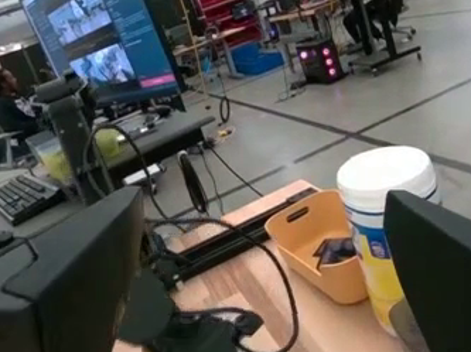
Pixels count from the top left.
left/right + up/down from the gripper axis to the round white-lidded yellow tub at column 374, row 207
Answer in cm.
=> 15.3 cm to the right, 19.4 cm down.
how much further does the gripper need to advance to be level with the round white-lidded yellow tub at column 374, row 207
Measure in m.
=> Roughly 0.337 m.
